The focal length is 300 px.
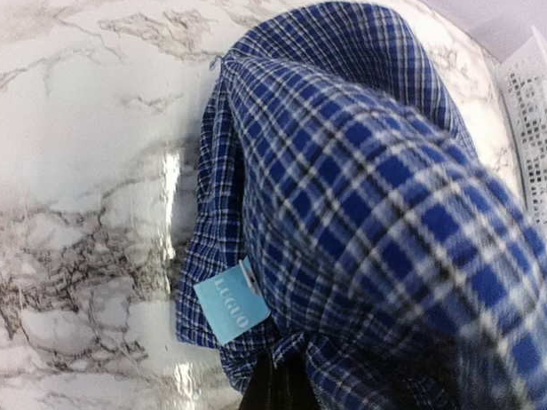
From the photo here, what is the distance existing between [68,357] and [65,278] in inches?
1.61

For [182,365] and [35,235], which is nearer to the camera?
[35,235]

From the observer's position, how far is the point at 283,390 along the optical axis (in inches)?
2.78

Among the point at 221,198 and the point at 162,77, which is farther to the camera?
the point at 162,77

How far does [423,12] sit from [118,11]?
1.133ft

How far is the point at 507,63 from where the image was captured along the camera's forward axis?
13.42 inches

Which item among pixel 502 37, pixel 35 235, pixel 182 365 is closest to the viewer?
pixel 35 235

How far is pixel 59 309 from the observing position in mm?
115

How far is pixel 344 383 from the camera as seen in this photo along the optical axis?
0.073m

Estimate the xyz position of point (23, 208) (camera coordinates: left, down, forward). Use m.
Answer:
(0.124, 0.001, 0.113)

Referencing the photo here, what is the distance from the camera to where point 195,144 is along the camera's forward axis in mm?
156

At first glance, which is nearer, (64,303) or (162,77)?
(64,303)

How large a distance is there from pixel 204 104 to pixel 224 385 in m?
0.158

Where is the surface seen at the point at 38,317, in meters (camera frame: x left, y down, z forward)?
(0.116, 0.054, 0.109)

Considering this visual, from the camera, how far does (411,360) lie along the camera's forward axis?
63 mm

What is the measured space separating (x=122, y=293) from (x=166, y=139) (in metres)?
0.082

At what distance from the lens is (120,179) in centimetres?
13.7

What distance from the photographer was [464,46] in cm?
33.4

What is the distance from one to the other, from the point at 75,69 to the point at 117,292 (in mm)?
122

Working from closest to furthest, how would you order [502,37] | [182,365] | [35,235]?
[35,235] < [182,365] < [502,37]

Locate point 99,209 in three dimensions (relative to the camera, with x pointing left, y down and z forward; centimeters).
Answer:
(8.6, 0.2, 13.0)

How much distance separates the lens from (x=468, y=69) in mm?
321

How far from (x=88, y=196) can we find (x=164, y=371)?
0.097 meters
